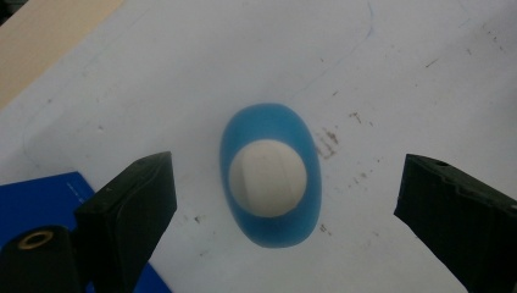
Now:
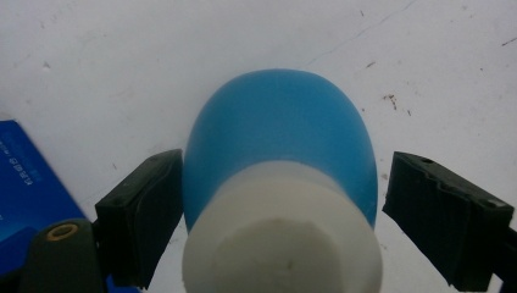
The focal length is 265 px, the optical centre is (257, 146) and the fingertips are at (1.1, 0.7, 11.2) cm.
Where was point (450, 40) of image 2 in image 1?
[388, 69]
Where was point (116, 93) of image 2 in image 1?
[151, 141]
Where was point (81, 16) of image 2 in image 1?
[124, 90]
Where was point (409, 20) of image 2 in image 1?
[356, 59]
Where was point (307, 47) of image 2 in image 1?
[287, 87]
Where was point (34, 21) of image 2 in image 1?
[92, 98]
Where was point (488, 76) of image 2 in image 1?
[422, 89]
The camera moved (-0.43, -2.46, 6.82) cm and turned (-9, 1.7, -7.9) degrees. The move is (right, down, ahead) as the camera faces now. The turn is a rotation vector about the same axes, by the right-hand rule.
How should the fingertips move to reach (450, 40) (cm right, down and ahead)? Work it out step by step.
Same point in image 1: (388, 69)
Lens distortion: small
Without the rotation = (388, 69) rotated by (9, -1.7, 7.9) degrees = (398, 43)
Parallax in x = 398 - 450 = -52 px
Pixels from centre = 398 - 257 = 141 px
Depth = (focal length * move right - pixels from centre * move ahead) / parallax = (265 * (-0.43) - 141 * 6.82) / (-52) = (-113.95 - 961.62) / (-52) = -1075.57 / (-52) = 20.7 cm
Right of the camera ≈ 15.3 cm
Down from the camera ≈ -8.4 cm
From the fingertips = (right, down, depth) - fingertips = (15.3, -8.4, 20.7) - (1.1, 0.7, 11.2) = (14.2, -9.1, 9.5) cm
Between the fingers? no
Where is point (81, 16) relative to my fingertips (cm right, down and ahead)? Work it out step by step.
Same point in image 1: (124, 90)
Lens distortion: small
Without the rotation = (124, 90) rotated by (9, -1.7, 7.9) degrees = (119, 23)
Parallax in x = 119 - 81 = 38 px
Pixels from centre = 119 - 257 = -138 px
Depth = (focal length * move right - pixels from centre * move ahead) / parallax = (265 * (-0.43) - (-138) * 6.82) / 38 = (-113.95 - (-941.16)) / 38 = 827.21 / 38 = 21.8 cm
Right of the camera ≈ -14.7 cm
Down from the camera ≈ -10.8 cm
From the fingertips = (right, down, depth) - fingertips = (-14.7, -10.8, 21.8) - (1.1, 0.7, 11.2) = (-15.8, -11.5, 10.6) cm
Between the fingers? no
